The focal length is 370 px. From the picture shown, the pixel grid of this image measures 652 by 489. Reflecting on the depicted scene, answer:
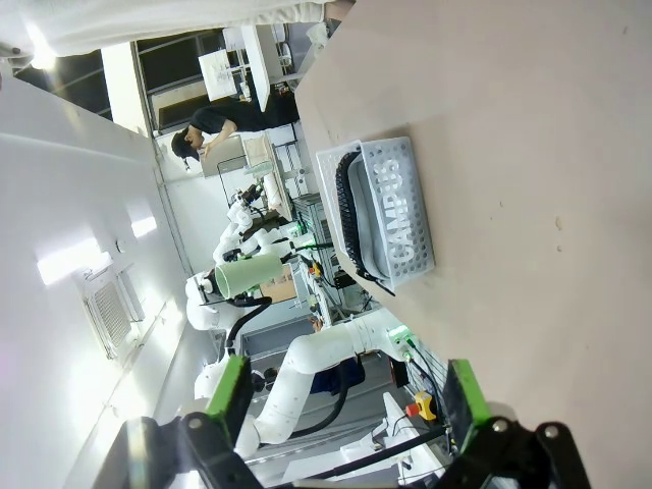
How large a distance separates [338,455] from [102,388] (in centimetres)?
184.7

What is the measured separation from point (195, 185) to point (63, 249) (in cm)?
316.3

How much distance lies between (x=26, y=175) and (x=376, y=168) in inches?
101.08

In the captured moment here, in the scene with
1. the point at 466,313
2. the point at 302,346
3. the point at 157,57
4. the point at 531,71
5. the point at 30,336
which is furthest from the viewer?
the point at 157,57

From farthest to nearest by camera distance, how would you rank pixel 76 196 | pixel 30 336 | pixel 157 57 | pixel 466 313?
pixel 157 57
pixel 76 196
pixel 30 336
pixel 466 313

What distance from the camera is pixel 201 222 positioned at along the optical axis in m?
5.304

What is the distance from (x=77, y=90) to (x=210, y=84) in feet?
7.061

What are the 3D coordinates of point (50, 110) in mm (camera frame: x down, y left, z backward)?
(-1159, 2268, -2265)

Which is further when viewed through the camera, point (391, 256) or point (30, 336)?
point (30, 336)

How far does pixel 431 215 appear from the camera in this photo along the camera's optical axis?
486mm

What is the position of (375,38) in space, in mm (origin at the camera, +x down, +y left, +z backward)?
(-301, -69, -459)

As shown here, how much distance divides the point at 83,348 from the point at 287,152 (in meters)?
3.438

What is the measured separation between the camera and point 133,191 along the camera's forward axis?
3.966 meters

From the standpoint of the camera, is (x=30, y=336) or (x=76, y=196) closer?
(x=30, y=336)

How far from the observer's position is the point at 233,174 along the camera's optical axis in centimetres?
521.7

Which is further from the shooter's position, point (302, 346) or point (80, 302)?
point (80, 302)

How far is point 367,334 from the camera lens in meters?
1.041

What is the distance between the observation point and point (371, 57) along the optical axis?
497mm

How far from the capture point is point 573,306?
0.858 feet

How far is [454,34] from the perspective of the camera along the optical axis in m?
0.298

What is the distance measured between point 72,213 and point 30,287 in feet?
3.092

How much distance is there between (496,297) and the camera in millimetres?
381

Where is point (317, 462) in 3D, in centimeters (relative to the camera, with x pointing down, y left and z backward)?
(86.4, 3.7, -134.8)
